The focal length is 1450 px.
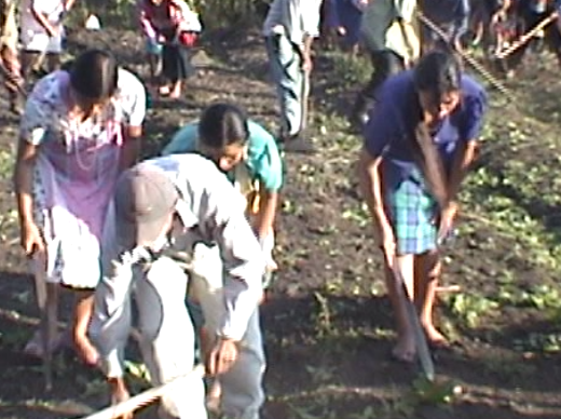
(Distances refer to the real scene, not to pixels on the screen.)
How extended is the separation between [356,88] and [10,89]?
10.1 ft

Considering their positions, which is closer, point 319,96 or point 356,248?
point 356,248

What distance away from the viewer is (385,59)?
10.2 m

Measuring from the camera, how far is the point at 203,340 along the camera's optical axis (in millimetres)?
5471

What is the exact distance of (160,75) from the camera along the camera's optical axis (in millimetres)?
12969

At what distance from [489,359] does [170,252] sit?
1.77 meters

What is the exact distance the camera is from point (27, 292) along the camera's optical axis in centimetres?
715

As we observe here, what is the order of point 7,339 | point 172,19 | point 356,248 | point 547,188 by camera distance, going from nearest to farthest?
point 7,339, point 356,248, point 547,188, point 172,19

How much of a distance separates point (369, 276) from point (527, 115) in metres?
5.46

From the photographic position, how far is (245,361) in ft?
17.8

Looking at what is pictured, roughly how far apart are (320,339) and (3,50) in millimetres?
6302

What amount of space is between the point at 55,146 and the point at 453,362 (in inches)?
75.6

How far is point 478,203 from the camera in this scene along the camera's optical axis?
899 cm

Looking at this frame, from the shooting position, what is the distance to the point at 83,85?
5491 mm

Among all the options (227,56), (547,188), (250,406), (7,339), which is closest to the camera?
(250,406)

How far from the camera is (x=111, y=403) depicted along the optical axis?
574 centimetres

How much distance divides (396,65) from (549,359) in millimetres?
4284

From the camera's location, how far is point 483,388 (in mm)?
5923

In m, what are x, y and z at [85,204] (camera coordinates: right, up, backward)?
(-0.80, 0.02, -5.91)

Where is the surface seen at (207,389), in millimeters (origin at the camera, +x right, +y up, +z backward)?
(-294, -724, -5852)

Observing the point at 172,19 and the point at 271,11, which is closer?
the point at 271,11

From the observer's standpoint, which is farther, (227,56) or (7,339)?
(227,56)

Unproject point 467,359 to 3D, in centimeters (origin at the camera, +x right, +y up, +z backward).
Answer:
(80, -64, -623)
